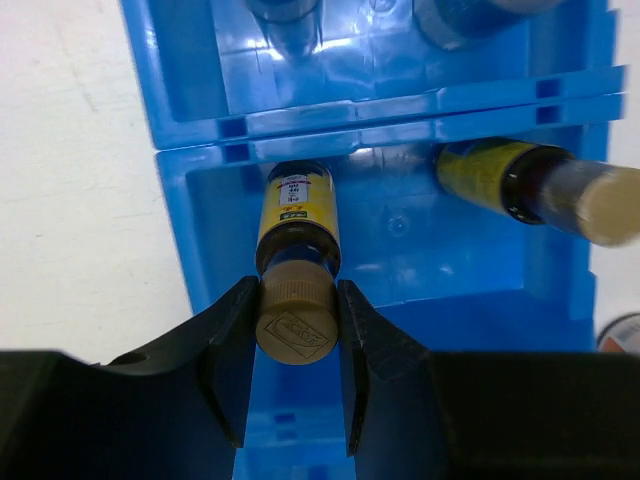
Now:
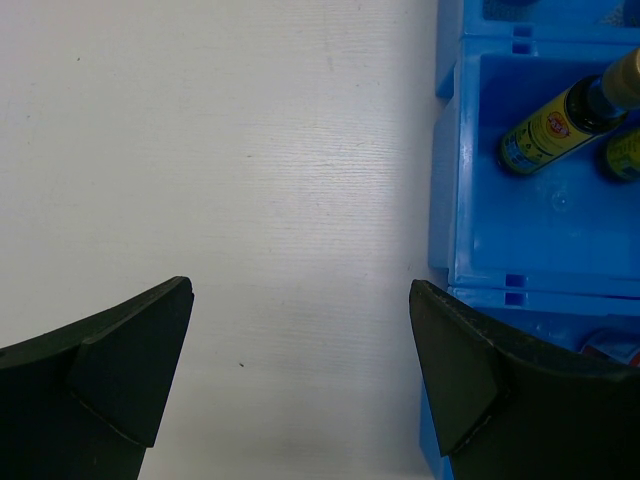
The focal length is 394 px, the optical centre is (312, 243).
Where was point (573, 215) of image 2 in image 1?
[413, 237]
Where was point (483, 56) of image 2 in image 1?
[189, 174]
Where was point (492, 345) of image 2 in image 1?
on the gripper
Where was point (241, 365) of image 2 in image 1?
hidden
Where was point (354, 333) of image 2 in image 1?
hidden
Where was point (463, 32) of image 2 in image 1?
[156, 148]
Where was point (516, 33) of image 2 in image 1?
[225, 134]
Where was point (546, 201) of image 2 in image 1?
[381, 227]
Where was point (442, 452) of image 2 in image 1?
on the gripper
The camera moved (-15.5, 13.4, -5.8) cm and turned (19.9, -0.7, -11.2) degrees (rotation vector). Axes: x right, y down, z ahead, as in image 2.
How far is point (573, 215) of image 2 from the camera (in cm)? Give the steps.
Same point in image 1: (413, 237)
Lens distortion: small
Without the rotation = (413, 237) rotated by (-19.9, 0.7, 11.2) degrees = (410, 401)
Shift in y = 401 - 215 = 186 px
Pixels from centre = 401 - 243 = 158 px
Depth = (focal length · move down - pixels from centre · move ahead) / shift = (394 · 13.4 - 158 · (-5.8)) / 186 = (5279.6 - (-916.4)) / 186 = 6196 / 186 = 33.3 cm
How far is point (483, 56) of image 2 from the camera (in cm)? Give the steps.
Same point in image 1: (189, 174)
Lens distortion: small
Without the rotation = (189, 174) rotated by (-19.9, 0.7, 11.2) degrees = (198, 289)
Shift in x = 198 - 483 = -285 px
Pixels from centre = 198 - 312 = -114 px
Depth = (focal length · move right - pixels from centre · move ahead) / shift = (394 · (-15.5) - (-114) · (-5.8)) / (-285) = (-6107 - 661.2) / (-285) = -6768.2 / (-285) = 23.7 cm
